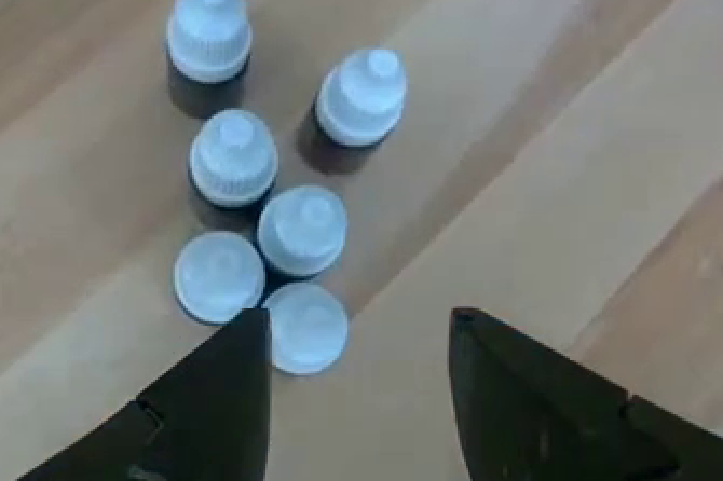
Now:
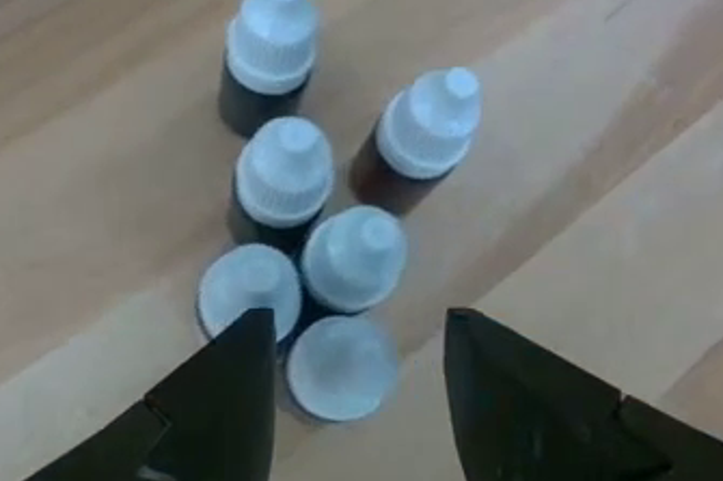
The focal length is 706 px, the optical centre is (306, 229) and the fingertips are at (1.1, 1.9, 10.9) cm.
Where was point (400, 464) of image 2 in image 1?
[364, 402]
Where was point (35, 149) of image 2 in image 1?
[1, 153]
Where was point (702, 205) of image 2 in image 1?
[630, 130]
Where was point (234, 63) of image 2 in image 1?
[176, 59]
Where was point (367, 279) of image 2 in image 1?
[316, 249]
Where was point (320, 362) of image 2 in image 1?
[282, 325]
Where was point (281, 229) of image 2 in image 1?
[236, 208]
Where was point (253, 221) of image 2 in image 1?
[210, 203]
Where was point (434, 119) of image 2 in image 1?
[364, 97]
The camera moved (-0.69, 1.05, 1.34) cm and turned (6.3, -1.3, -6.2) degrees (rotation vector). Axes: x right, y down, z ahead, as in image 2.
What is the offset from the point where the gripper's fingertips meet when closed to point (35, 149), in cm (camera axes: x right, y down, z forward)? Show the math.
Match in image 1: (1, 153)
Lens distortion: small
Corrected for the turn = (1, 153) rotated by (-6.3, 1.3, 6.2) degrees = (28, 200)
Disparity in y = 200 − 149 = 51 px
Pixels from centre = 200 − 229 = -29 px
Depth = (focal length × move down − pixels from centre × move ahead) ÷ disparity = (706 × 1.05 − (-29) × 1.34) ÷ 51 = (741.3 − (-38.86)) ÷ 51 = 780.16 ÷ 51 = 15.3 cm
Right of the camera = (x − centre x) × depth ÷ focal length = (35 − 306) × 15.3 ÷ 706 = -5.9 cm
Down from the camera = (y − centre y) × depth ÷ focal length = (149 − 229) × 15.3 ÷ 706 = -1.7 cm
From the fingertips = (right, down, depth) − fingertips = (-5.9, -1.7, 15.3) − (1.1, 1.9, 10.9) = (-7.0, -3.6, 4.4) cm
Between the fingers? no
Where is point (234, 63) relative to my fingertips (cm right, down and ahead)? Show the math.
Match in image 1: (176, 59)
Lens distortion: small
Corrected for the turn = (176, 59) rotated by (-6.3, 1.3, 6.2) degrees = (210, 128)
Disparity in y = 128 − 63 = 65 px
Pixels from centre = 128 − 229 = -101 px
Depth = (focal length × move down − pixels from centre × move ahead) ÷ disparity = (706 × 1.05 − (-101) × 1.34) ÷ 65 = (741.3 − (-135.34)) ÷ 65 = 876.64 ÷ 65 = 13.5 cm
Right of the camera = (x − centre x) × depth ÷ focal length = (234 − 306) × 13.5 ÷ 706 = -1.4 cm
Down from the camera = (y − centre y) × depth ÷ focal length = (63 − 229) × 13.5 ÷ 706 = -3.2 cm
From the fingertips = (right, down, depth) − fingertips = (-1.4, -3.2, 13.5) − (1.1, 1.9, 10.9) = (-2.5, -5.1, 2.6) cm
Between the fingers? no
